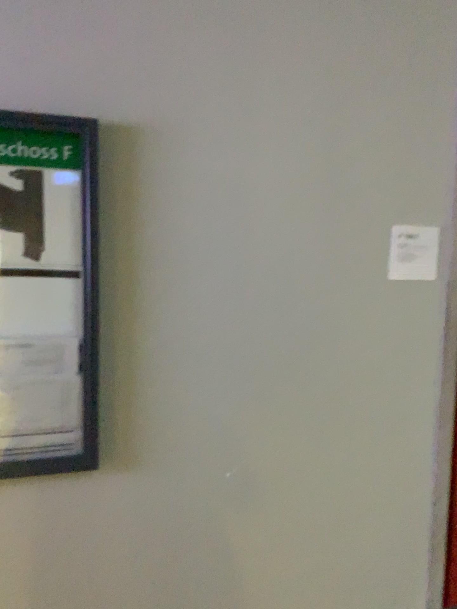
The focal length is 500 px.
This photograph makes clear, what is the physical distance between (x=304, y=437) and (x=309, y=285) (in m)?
0.59

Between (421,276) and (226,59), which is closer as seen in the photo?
(226,59)

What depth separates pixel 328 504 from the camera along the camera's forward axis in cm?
198

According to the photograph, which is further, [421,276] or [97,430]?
[421,276]

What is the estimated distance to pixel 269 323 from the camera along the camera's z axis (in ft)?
6.03

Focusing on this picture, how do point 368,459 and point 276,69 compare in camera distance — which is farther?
point 368,459

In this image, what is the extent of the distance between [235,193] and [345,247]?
0.48 meters

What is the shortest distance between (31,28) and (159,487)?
157cm

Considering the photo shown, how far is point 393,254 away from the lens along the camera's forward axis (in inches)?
77.1

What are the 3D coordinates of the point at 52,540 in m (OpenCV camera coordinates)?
(-0.59, 0.82, 1.68)

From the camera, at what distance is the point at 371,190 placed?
1.91 meters

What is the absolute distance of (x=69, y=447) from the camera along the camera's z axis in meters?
1.65

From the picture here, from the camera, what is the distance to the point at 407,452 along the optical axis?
2061mm

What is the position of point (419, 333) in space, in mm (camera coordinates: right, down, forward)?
(782, 144, 2033)

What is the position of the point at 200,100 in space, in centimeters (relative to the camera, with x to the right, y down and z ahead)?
(-9, -67, 169)

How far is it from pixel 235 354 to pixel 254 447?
0.36 meters

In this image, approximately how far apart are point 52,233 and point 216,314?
61 cm

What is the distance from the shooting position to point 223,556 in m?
1.86

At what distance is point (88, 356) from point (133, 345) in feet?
0.50

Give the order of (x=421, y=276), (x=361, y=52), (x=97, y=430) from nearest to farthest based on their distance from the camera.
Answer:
(x=97, y=430)
(x=361, y=52)
(x=421, y=276)

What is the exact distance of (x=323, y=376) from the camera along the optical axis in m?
1.92

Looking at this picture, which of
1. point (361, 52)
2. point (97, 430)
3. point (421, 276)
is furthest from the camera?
point (421, 276)

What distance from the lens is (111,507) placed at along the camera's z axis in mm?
1728
